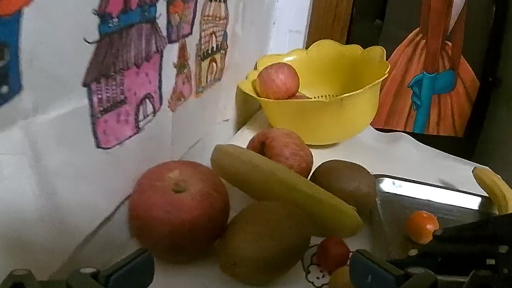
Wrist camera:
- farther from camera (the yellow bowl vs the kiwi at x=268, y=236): the yellow bowl
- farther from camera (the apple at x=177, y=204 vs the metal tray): the metal tray
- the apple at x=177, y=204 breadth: 6 centimeters
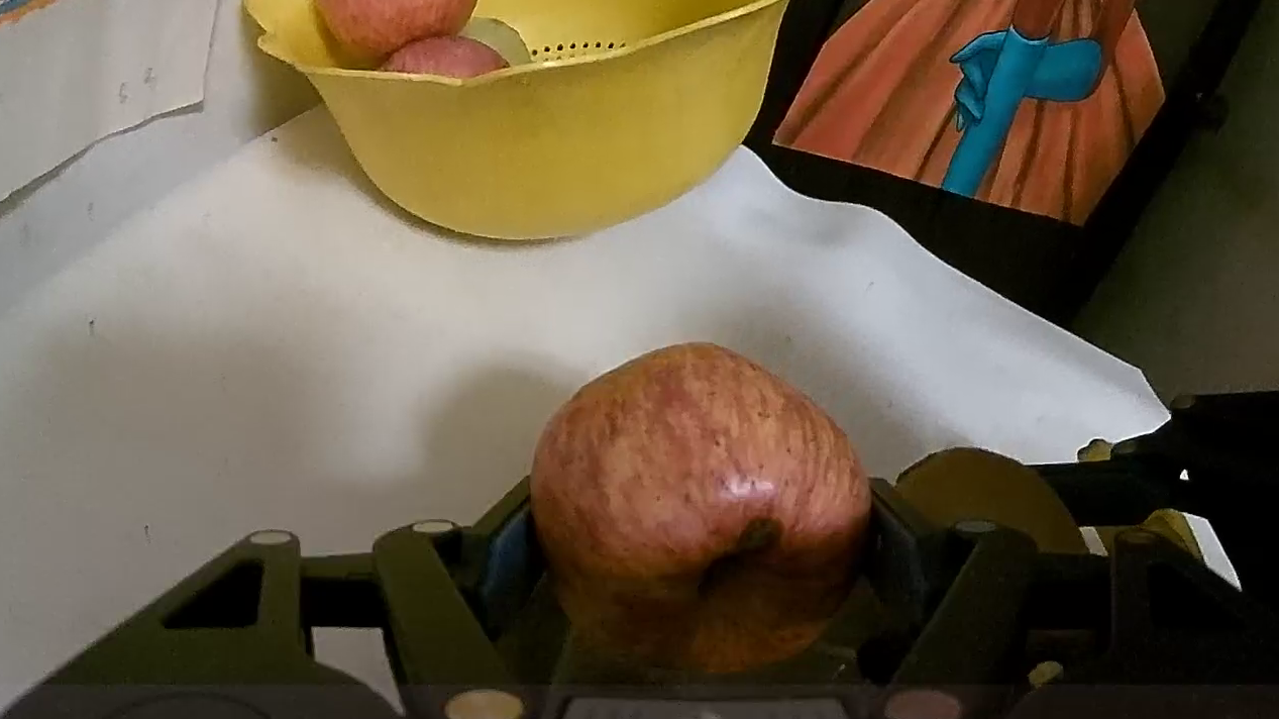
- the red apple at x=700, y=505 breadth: 6 centimeters
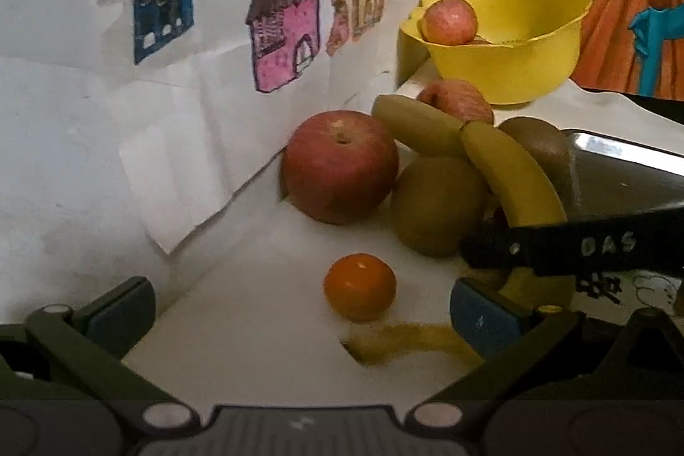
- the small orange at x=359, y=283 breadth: 3 centimeters
